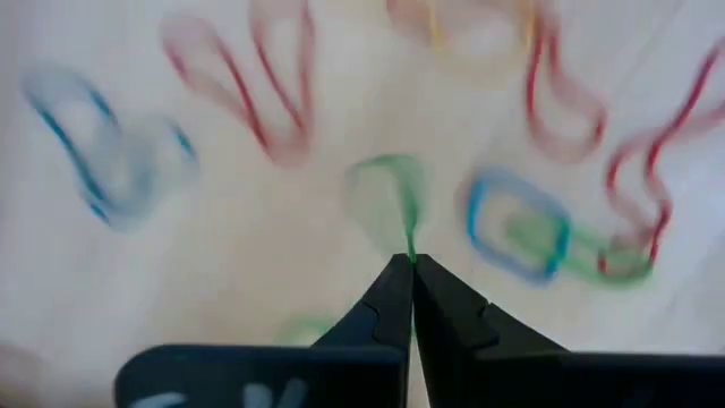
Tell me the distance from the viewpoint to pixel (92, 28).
7.4 inches
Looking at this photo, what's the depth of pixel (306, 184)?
8.0 inches
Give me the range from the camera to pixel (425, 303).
3.3 inches
